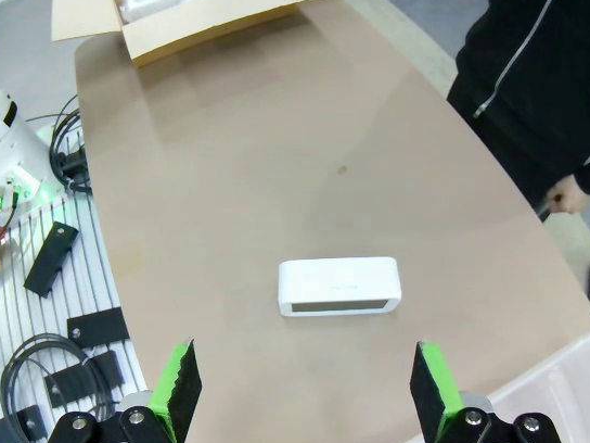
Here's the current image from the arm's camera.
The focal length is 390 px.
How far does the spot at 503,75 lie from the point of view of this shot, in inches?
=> About 23.4 inches from the camera.
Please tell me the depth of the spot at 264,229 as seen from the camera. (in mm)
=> Its depth is about 526 millimeters.
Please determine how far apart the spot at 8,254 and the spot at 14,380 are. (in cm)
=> Approximately 27.8 centimeters.
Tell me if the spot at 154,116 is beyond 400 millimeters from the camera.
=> yep
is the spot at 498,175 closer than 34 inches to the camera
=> yep
